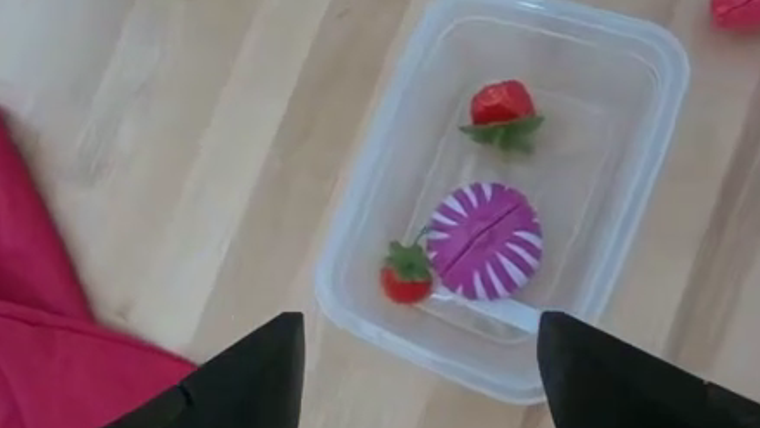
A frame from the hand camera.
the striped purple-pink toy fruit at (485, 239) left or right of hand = right
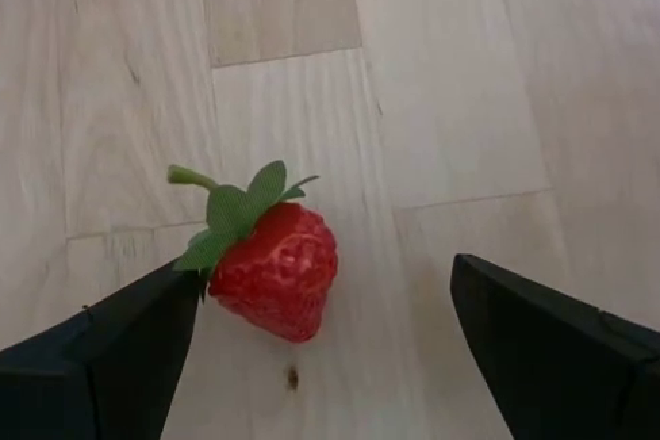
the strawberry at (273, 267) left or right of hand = left
